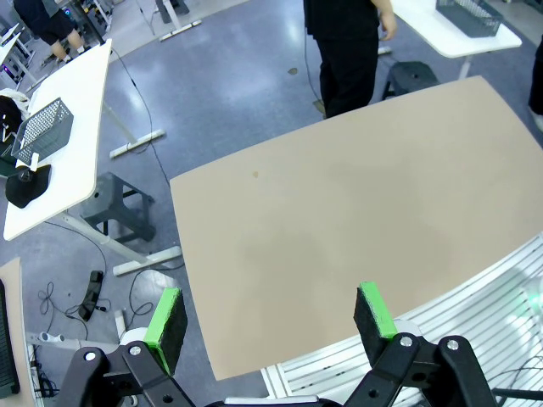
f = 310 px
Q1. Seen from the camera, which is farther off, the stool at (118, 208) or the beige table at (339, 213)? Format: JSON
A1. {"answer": "stool"}

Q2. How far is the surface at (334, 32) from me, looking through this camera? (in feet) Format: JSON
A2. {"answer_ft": 3.6}

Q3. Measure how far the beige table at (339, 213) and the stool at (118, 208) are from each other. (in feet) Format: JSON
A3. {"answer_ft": 4.3}

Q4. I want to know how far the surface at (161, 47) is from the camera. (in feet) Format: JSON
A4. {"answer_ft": 9.3}

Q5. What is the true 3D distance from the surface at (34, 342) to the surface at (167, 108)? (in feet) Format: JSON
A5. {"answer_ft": 6.6}

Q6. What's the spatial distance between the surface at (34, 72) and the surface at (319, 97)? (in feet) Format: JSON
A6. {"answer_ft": 15.5}

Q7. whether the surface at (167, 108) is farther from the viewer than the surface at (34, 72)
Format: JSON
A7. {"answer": false}

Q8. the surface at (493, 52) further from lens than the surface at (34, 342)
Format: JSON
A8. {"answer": true}

